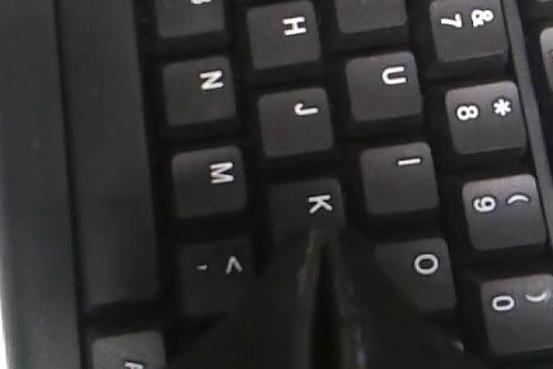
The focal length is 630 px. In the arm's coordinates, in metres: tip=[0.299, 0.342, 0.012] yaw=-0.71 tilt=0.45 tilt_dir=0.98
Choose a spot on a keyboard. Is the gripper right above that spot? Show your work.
Keyboard: pixel (292, 27)
Spot straight below the gripper: (324, 300)
Gap right in the picture ≈ -0.008 m
Gap up in the picture ≈ 0.057 m
Picture right, in the arm's axes = (cos(yaw), sin(yaw)) = (cos(-0.71), sin(-0.71)) = (0.758, -0.652)
Picture up, in the arm's axes = (-sin(yaw), cos(yaw)) = (0.652, 0.758)
Move = gap right · picture right + gap up · picture up = -0.008 · (0.758, -0.652) + 0.057 · (0.652, 0.758) = (0.031, 0.048) m
New position = tip + move = (0.299, 0.342) + (0.031, 0.048) = (0.330, 0.390) m
Length of the move = √(0.031² + 0.048²) = 0.057 m
Lined up (within 0.02 m)? 0.057 ≥ 0.02, so no
